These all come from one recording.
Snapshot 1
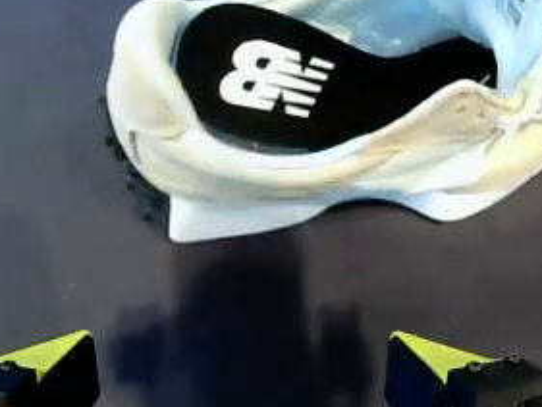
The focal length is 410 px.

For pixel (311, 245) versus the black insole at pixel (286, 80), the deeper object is pixel (311, 245).
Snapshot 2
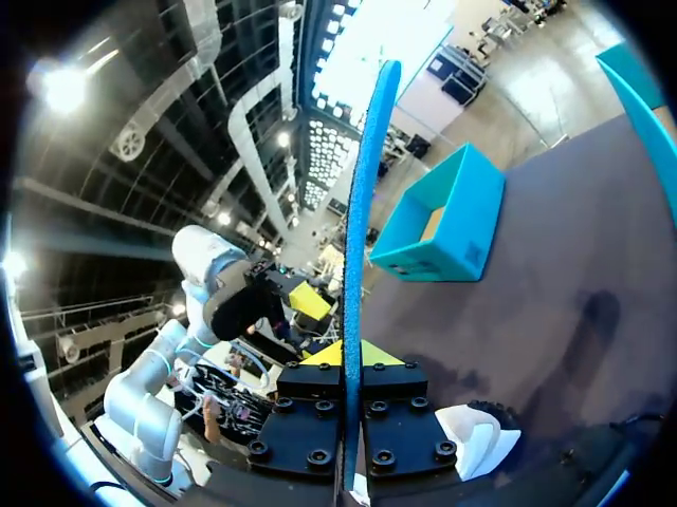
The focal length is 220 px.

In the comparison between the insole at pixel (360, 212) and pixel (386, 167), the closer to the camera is the insole at pixel (360, 212).
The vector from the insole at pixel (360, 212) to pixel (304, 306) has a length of 0.164 m.
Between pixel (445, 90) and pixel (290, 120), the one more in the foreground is pixel (445, 90).
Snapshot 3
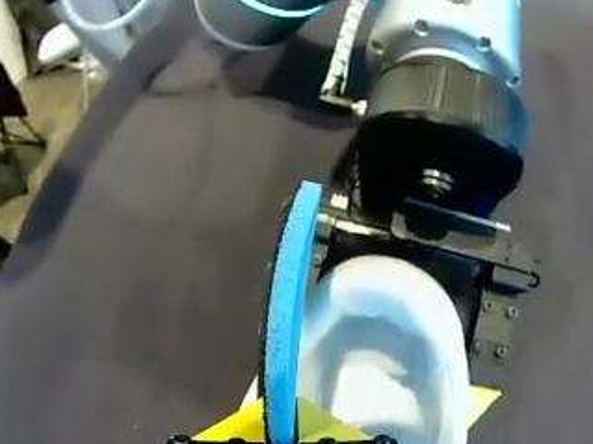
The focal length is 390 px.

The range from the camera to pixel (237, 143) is 0.322 m.
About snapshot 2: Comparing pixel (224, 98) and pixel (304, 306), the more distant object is pixel (224, 98).
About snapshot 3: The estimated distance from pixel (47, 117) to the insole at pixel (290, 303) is 2.445 m.
